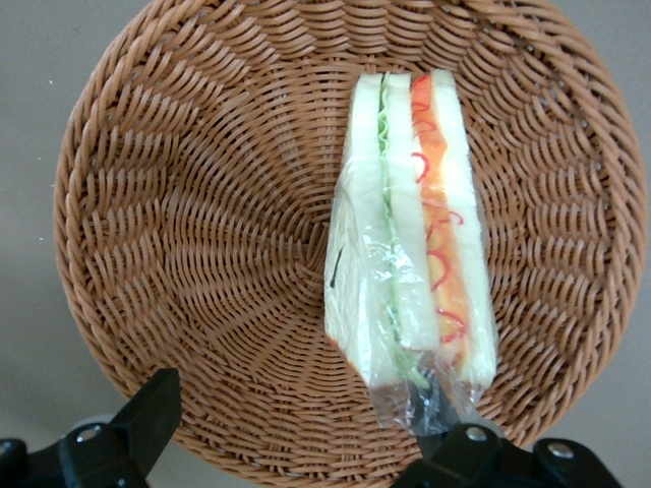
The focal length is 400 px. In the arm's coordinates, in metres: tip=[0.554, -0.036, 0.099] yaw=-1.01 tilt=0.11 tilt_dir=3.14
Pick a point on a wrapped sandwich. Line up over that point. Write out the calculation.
Wrapped sandwich: at (412, 229)
Going straight down, the gripper lands at: (315, 298)
Offset right in the image ≈ 0.044 m
Offset up in the image ≈ 0.063 m
Image right, in the arm's axes = (cos(yaw), sin(yaw)) = (cos(-1.01), sin(-1.01)) = (0.532, -0.847)
Image up, in the arm's axes = (-sin(yaw), cos(yaw)) = (0.847, 0.532)
Move = offset right * image right + offset up * image up = 0.044 * (0.532, -0.847) + 0.063 * (0.847, 0.532) = (0.077, -0.004) m
Goal = tip + move = (0.554, -0.036) + (0.077, -0.004) = (0.631, -0.040) m
Length of the move = sqrt(0.077^2 + (-0.004)^2) = 0.077 m
Lined up before the move (within 0.02 m)? 0.077 >= 0.02, so no
